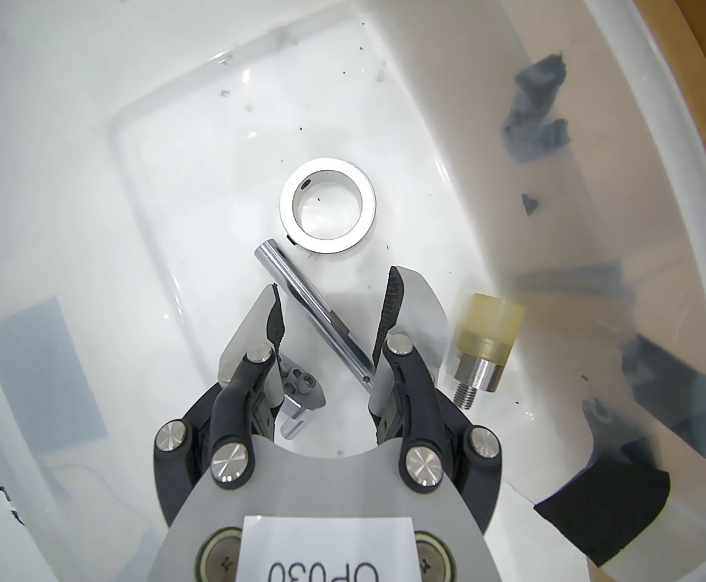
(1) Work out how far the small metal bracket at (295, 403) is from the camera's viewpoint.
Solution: 15.4cm
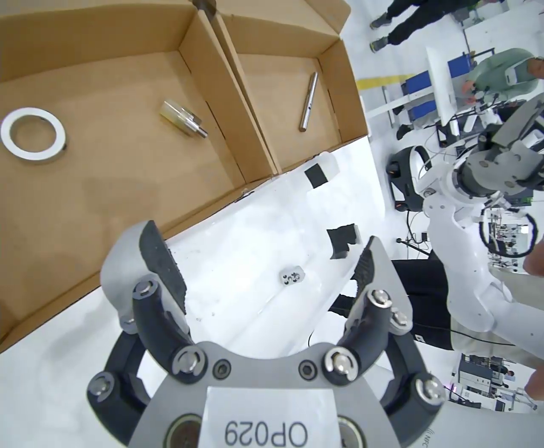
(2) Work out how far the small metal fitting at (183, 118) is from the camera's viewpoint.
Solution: 24.6cm
